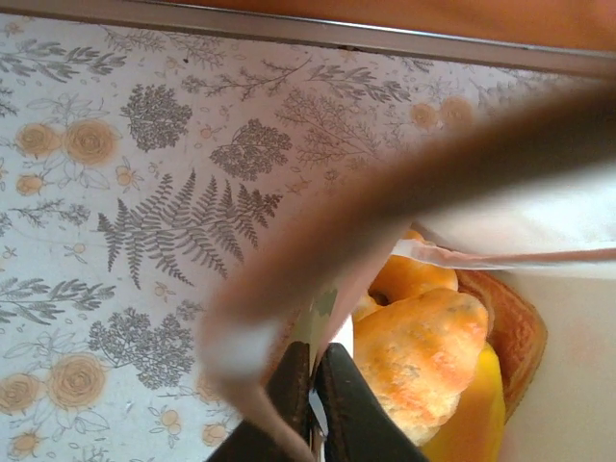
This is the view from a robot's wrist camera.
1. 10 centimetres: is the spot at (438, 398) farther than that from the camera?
Yes
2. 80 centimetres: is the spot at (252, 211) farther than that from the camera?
No
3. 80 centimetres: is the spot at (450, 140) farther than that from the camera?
No
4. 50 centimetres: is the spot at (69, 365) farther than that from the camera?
No
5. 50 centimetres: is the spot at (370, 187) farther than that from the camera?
No
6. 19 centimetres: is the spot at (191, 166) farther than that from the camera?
Yes
